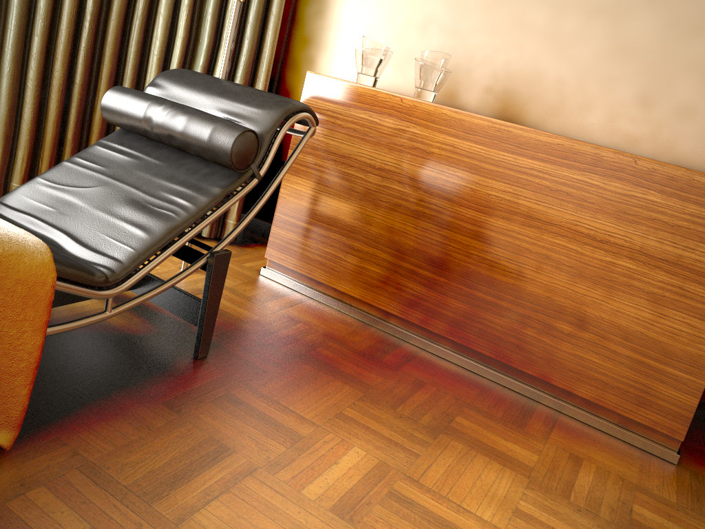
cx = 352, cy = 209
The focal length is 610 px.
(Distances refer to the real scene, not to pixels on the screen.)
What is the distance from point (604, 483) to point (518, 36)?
5.48 ft

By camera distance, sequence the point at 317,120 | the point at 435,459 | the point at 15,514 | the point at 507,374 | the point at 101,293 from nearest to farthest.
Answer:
the point at 15,514 → the point at 101,293 → the point at 435,459 → the point at 317,120 → the point at 507,374

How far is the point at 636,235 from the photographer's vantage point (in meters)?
1.92

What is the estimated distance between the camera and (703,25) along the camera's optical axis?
85.7 inches

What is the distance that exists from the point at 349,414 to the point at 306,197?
1.02 m

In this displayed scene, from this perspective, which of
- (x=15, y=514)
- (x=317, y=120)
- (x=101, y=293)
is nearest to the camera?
(x=15, y=514)

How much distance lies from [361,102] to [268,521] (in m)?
1.54

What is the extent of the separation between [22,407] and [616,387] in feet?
5.61

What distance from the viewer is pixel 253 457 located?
1439mm

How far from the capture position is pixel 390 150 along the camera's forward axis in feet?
7.58

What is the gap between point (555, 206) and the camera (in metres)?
2.03

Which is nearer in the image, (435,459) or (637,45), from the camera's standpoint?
(435,459)

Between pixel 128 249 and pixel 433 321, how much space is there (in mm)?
1176

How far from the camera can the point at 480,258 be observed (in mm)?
2168

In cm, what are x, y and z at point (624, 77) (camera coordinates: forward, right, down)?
(231, 103, -50)

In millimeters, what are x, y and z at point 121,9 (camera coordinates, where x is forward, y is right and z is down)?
(2644, -1004, -868)

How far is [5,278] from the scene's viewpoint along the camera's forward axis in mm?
1184

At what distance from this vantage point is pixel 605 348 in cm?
199

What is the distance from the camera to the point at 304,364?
6.41 ft

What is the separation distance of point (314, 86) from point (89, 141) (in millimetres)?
1110

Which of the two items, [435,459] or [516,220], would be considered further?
[516,220]

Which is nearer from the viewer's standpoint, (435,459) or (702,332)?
(435,459)

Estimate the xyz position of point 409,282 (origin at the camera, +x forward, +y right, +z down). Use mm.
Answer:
(2308, 216, 274)
